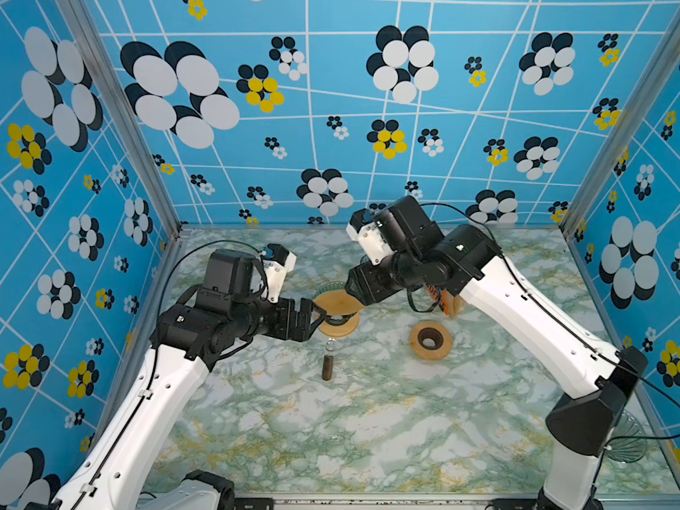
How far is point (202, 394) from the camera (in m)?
0.912
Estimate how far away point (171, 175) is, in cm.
112.9
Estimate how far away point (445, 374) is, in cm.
93.8
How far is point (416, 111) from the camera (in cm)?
99.4
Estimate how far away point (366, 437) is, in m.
0.852
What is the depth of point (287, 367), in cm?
95.6
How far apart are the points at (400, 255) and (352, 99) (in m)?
0.523
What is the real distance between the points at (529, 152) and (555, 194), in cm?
18.1
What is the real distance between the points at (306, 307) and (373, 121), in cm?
57.2
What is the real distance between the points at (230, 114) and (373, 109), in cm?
34.5
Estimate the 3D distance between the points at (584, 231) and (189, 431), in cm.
116.8
